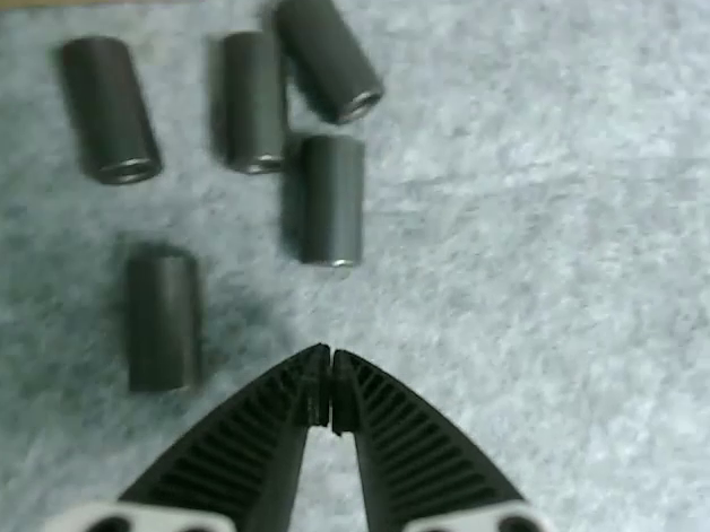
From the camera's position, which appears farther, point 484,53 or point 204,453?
point 484,53

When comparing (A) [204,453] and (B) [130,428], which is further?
(B) [130,428]

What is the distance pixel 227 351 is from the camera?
0.142 m

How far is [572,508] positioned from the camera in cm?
15.2

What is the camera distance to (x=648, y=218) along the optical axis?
159mm

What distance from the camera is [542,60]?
15.7cm

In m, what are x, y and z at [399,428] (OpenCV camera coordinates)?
(0.008, 0.031, 0.097)

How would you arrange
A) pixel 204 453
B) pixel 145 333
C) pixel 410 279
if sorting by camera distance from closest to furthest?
1. pixel 204 453
2. pixel 145 333
3. pixel 410 279

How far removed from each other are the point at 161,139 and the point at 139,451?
0.279 ft

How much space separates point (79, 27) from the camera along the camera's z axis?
142mm

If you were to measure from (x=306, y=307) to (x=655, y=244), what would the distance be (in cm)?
11.0

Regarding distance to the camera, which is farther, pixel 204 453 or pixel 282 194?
pixel 282 194

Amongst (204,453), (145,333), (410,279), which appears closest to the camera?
(204,453)

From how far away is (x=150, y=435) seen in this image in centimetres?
13.9

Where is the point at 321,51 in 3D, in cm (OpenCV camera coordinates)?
(-0.9, -5.7, 13.5)

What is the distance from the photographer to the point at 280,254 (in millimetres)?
145

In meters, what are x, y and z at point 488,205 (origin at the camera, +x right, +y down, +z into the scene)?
(0.040, -0.018, 0.153)

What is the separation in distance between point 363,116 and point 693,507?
0.158 m

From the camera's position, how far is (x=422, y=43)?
0.501ft

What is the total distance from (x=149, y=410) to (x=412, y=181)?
3.84 inches

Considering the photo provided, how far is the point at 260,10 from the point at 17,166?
79 mm

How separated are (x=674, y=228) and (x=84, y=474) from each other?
186 millimetres

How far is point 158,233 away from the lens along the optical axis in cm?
14.2
